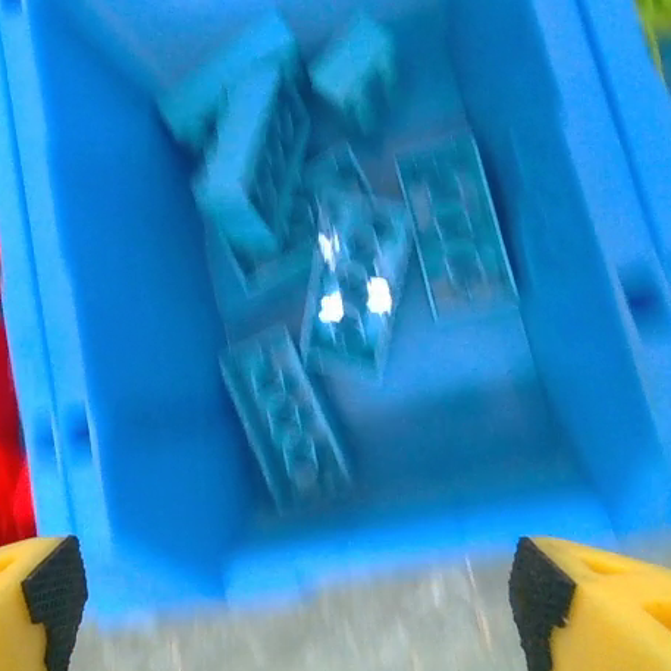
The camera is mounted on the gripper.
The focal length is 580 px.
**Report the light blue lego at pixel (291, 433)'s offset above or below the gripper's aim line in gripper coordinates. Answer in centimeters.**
5.9 cm down

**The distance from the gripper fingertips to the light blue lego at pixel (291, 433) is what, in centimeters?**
13.7 cm

